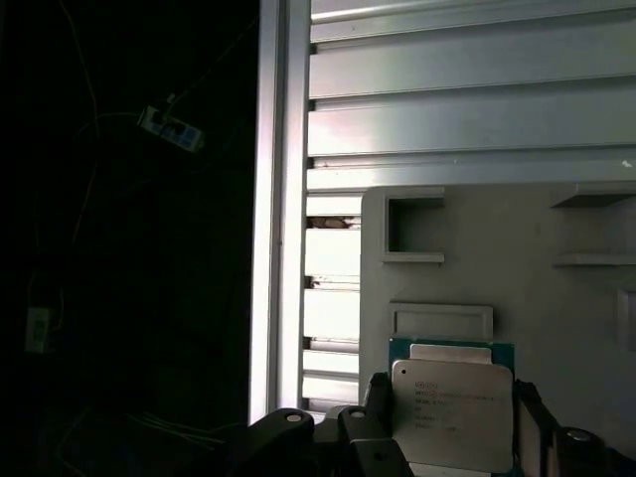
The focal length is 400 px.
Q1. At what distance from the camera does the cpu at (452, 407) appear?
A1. 5.6in.

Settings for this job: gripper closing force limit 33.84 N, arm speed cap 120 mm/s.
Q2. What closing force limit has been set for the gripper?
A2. 33.84 N

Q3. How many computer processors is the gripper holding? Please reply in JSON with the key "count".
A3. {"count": 1}

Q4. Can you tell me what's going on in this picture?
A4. A black robotic gripper is holding a computer processor over a grey plastic tray, with ridged metal panels behind it and a dark area with thin wires to the left.

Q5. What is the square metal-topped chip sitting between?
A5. The black gripper fingers

